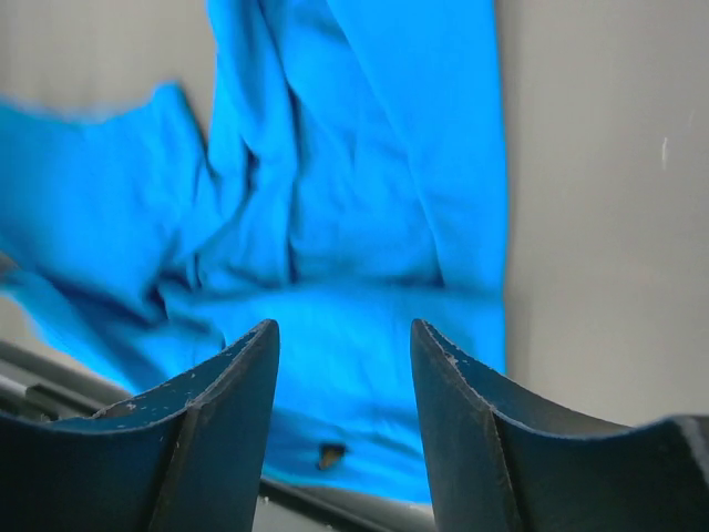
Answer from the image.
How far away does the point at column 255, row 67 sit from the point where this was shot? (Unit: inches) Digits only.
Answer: 9.4
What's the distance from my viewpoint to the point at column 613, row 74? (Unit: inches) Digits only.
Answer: 8.1
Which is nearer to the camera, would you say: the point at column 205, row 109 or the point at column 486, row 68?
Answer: point at column 486, row 68
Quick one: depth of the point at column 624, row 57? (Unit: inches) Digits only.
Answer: 8.0
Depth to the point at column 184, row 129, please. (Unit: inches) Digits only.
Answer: 11.7
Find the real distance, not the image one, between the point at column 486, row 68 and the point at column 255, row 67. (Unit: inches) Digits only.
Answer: 4.9
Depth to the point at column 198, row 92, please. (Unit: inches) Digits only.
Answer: 11.6
